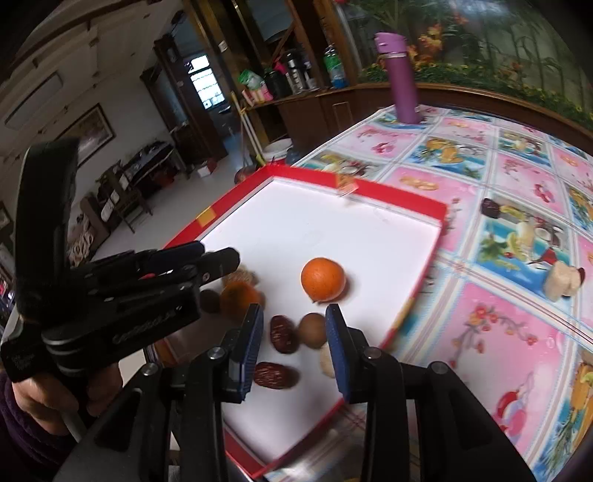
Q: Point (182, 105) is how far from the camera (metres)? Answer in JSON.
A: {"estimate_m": 2.718}
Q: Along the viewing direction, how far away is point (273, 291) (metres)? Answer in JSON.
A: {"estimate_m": 0.199}
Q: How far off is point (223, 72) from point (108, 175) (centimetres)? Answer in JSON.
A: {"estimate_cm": 198.9}
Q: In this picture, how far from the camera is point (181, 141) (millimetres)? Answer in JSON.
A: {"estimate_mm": 3561}
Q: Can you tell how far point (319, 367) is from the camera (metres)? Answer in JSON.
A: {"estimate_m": 0.141}
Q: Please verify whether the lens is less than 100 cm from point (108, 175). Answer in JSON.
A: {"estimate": false}
